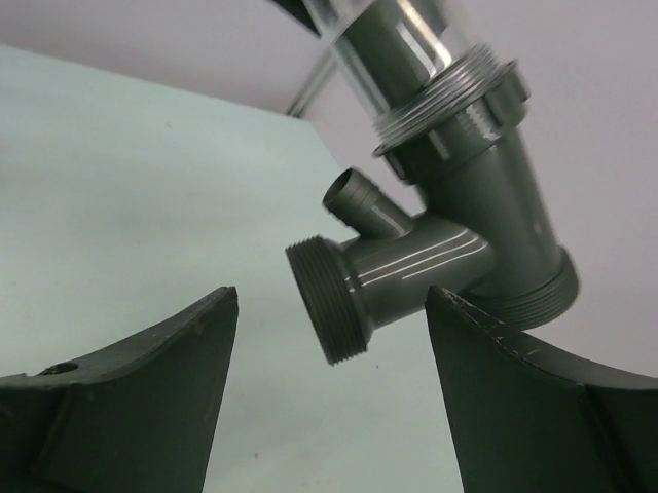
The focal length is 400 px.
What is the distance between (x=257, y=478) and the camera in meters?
0.368

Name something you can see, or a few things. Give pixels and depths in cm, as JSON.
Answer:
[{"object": "fitting", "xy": [483, 195], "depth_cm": 16.9}]

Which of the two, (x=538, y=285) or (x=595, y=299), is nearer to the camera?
(x=538, y=285)

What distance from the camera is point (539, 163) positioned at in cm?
59.8

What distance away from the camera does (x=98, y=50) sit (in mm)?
599

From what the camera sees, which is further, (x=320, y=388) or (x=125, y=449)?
(x=320, y=388)

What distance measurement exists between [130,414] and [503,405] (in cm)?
7.3

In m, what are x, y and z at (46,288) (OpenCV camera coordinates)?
(-0.257, 0.040, 0.360)

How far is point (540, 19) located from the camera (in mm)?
588

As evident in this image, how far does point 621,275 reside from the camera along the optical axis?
1.767 ft

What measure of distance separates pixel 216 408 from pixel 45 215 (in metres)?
0.379

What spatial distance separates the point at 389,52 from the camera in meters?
0.155

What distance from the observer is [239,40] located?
707 millimetres

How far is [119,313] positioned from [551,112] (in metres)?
0.616

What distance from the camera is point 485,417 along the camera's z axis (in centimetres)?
9.3

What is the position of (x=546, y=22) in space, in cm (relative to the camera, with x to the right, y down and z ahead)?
(31.0, -32.0, 58.3)

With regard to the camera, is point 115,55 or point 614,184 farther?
point 115,55

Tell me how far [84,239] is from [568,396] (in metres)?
0.455
